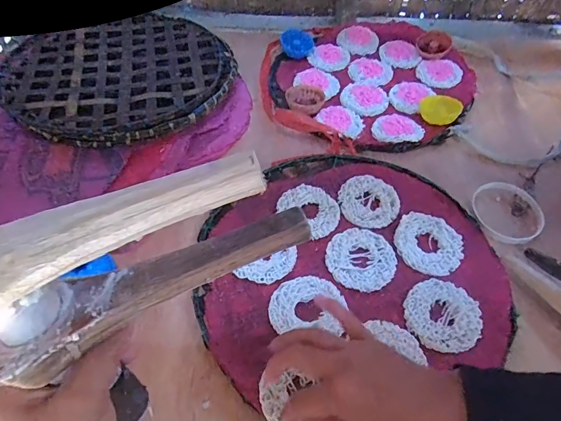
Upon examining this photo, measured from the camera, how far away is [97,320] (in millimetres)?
197

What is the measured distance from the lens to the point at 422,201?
1.673 ft

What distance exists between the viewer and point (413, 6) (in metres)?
0.945

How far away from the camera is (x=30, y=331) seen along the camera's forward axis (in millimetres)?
198

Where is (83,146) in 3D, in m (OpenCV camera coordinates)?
(-0.265, -0.086, 0.529)

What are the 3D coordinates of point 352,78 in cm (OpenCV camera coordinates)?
(12.7, -23.2, 69.0)

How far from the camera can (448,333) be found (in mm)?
399

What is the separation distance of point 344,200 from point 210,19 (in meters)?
0.655

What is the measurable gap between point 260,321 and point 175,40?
1.689ft

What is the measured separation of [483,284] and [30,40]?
2.529 ft

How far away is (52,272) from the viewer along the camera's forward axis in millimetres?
176

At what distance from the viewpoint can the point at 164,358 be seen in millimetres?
388

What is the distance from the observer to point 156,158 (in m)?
0.538

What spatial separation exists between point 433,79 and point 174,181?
63.6cm

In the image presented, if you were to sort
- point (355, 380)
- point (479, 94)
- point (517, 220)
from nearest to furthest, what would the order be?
1. point (355, 380)
2. point (517, 220)
3. point (479, 94)

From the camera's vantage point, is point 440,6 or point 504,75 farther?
point 440,6

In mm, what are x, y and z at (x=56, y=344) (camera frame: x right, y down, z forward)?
(-109, 65, 192)

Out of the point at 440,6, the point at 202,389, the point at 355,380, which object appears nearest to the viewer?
the point at 355,380

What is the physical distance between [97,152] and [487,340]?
51.5cm

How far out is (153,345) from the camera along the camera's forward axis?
394 millimetres

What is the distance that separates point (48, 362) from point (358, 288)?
312 millimetres

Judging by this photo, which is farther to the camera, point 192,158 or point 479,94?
point 479,94

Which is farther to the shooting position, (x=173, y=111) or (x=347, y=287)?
(x=173, y=111)
